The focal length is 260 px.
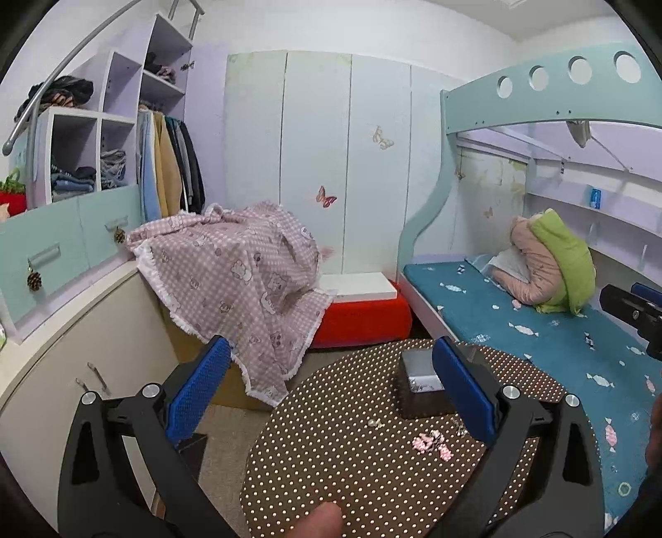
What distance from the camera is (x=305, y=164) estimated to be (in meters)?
1.41

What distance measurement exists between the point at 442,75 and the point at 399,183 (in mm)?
889

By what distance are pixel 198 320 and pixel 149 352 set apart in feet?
0.83

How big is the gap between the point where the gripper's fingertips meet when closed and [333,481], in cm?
24.8

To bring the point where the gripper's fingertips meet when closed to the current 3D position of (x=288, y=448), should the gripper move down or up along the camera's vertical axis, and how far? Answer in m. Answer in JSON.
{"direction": "down", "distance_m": 0.209}

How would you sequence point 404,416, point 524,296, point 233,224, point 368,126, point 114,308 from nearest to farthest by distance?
point 404,416
point 114,308
point 233,224
point 524,296
point 368,126

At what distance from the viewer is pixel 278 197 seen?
145.5cm

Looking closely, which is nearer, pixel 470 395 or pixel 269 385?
pixel 470 395

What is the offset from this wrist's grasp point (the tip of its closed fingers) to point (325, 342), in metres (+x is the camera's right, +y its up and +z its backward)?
(-0.036, -0.402, -1.283)

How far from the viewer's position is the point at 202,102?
3.624ft

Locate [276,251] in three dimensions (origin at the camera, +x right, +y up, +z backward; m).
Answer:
(-0.222, 0.062, -1.014)

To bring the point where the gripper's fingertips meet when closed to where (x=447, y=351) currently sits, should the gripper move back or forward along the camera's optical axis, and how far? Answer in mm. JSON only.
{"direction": "back", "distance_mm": 36}

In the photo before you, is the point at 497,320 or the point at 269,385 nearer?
the point at 269,385

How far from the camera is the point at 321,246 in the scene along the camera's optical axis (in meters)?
1.60

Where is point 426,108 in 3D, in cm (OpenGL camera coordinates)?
(61.8, 102.4, -133.2)

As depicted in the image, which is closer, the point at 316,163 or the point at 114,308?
the point at 114,308

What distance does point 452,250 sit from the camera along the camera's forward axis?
169.4 centimetres

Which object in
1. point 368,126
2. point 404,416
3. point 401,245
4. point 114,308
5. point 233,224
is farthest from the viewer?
point 401,245

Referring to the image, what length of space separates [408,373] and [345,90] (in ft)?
5.01

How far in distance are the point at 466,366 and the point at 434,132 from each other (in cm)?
171.4

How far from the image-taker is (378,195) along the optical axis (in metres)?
1.52

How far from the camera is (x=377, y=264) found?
167.9 cm

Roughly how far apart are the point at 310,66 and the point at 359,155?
65.8 cm

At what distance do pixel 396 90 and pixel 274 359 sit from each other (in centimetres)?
162.8

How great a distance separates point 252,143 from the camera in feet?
4.32

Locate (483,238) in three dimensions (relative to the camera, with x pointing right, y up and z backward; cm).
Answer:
(116.0, 21.1, -169.1)

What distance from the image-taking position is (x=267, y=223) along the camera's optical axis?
106.4 cm
